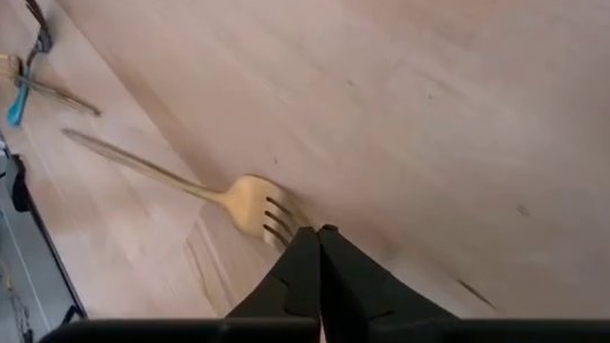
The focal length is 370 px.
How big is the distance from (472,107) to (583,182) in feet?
0.09

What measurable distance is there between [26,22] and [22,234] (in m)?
0.23

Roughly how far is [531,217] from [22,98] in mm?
390

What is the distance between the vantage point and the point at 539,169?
0.278 ft

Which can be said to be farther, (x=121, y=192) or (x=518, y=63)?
(x=121, y=192)

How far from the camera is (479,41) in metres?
0.09

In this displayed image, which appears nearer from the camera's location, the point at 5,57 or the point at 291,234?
the point at 291,234

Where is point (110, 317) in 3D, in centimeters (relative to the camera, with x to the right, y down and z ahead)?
(-13.9, 10.4, 25.2)

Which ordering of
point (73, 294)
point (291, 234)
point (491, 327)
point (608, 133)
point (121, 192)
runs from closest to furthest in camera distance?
point (491, 327), point (608, 133), point (291, 234), point (121, 192), point (73, 294)

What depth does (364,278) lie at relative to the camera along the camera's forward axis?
0.241 ft

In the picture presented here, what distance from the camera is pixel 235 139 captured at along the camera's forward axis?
148 millimetres

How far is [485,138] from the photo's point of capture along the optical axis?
9.1cm

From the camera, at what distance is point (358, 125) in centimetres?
11.2

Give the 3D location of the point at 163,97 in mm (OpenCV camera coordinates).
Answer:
(-69, -36, 177)

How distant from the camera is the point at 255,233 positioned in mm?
142

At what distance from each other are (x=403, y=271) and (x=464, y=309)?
0.02 metres

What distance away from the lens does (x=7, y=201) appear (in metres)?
0.41
